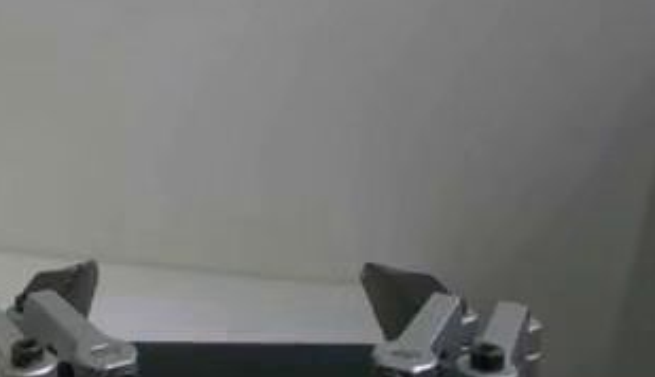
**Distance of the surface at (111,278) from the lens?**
57.4 centimeters.

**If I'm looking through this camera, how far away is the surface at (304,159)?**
64.8 centimeters.

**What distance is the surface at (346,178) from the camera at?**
66.4 centimeters.

